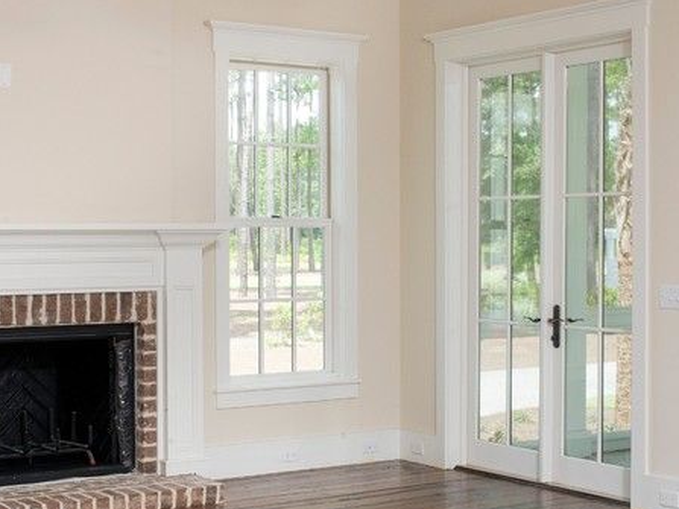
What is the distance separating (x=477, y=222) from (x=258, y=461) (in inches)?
73.2

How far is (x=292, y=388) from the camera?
7906 millimetres

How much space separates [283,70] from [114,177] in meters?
1.35

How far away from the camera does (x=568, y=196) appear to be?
23.7 ft

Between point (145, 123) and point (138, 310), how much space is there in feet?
3.28

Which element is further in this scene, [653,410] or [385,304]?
[385,304]

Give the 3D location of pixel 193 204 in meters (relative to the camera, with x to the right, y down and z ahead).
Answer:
(-0.80, -0.28, 7.56)

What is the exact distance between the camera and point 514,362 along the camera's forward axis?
25.0 feet

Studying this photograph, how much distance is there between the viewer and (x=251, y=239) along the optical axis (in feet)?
25.7

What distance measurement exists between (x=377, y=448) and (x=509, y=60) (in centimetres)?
245

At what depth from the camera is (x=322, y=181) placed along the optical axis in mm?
8131

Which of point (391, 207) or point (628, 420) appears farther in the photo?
point (391, 207)

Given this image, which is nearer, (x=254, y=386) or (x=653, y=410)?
(x=653, y=410)

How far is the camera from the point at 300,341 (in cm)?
803

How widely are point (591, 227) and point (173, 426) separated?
2443mm

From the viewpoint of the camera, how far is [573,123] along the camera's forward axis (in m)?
7.20

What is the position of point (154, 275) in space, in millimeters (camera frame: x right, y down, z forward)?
(-977, 113, 7207)

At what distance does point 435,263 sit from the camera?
8.04 metres

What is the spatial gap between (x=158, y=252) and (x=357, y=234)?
4.71 ft

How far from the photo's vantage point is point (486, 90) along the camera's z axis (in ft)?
25.6

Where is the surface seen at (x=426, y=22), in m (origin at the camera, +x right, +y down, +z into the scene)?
(0.51, -1.37, 8.10)
